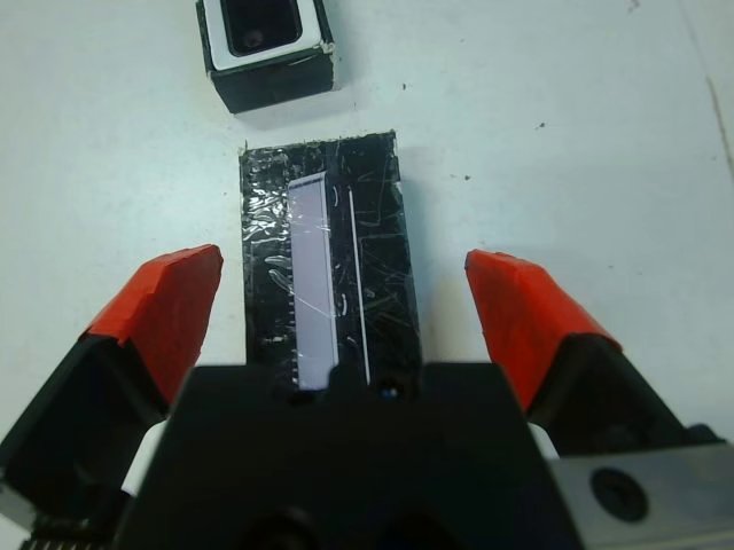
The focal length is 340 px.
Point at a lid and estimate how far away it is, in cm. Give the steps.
Location: (328, 264)
Opposite edges: (243, 272), (409, 255)
Span in the image = √((409 - 243)² + (272 - 255)²) = 167 px
Actual span ≈ 5.3 cm
Distance = focal length × actual span / span in the image = 340 × 5.3 / 167 = 10.8 cm
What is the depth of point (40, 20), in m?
0.169
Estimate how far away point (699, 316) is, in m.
0.121
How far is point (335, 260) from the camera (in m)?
0.108
